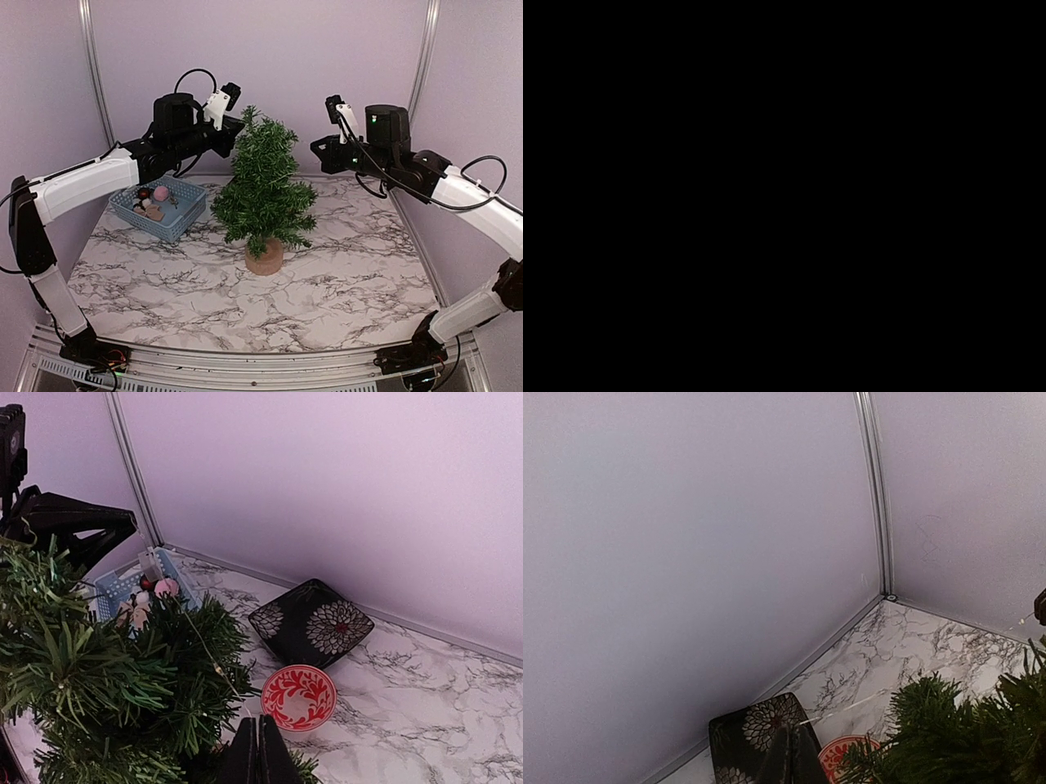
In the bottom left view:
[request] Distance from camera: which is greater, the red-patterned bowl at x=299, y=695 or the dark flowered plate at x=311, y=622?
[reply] the dark flowered plate
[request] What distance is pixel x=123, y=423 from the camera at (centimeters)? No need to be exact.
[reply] 65 centimeters
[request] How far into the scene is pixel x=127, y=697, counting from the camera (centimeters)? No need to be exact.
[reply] 11 centimeters
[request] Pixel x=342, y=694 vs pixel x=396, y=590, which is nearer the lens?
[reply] pixel x=342, y=694
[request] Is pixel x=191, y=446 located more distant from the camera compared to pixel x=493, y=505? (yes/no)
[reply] yes
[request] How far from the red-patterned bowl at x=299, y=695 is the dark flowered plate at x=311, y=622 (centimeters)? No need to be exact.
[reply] 17 centimeters
